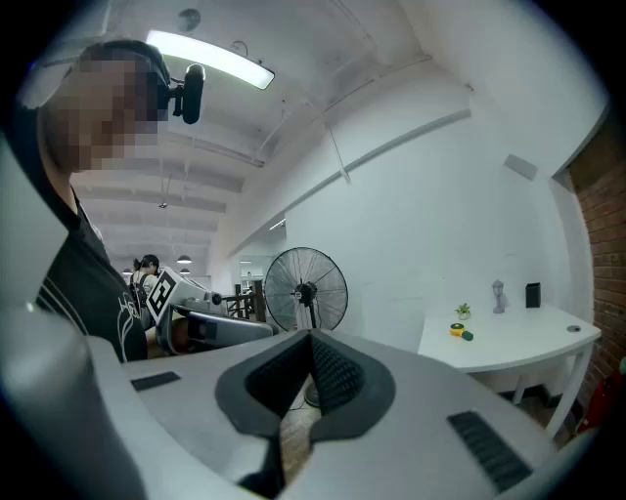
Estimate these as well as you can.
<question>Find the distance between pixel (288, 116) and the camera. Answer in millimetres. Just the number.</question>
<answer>1486</answer>
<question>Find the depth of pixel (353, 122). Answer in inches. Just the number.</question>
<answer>47.1</answer>
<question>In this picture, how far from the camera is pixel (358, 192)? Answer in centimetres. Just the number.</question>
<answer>123.4</answer>
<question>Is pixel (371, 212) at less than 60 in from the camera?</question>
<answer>Yep.</answer>
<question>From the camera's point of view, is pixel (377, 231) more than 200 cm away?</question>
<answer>Nope.</answer>
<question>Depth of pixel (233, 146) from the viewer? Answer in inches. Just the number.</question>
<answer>73.2</answer>
